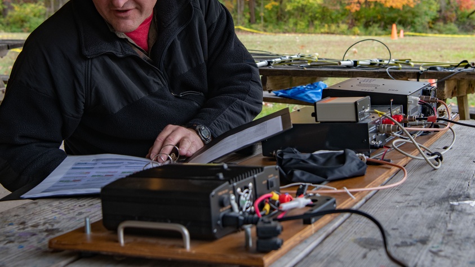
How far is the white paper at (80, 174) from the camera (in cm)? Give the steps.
Edge pixels: (20, 197), (157, 164)
Physical size ≈ 36.6 cm
Size in pixels = sqrt((157 - 20)^2 + (197 - 164)^2) = 141 px
Focal length ≈ 570 px
Depth = focal length * physical size / size in pixels = 570 * 36.6 / 141 = 148.0 cm
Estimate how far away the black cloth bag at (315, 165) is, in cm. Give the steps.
Edge pixels: (278, 165), (366, 164)
Physical size ≈ 20.9 cm
Size in pixels = sqrt((366 - 278)^2 + (165 - 164)^2) = 88 px
Depth = focal length * physical size / size in pixels = 570 * 20.9 / 88 = 135.4 cm
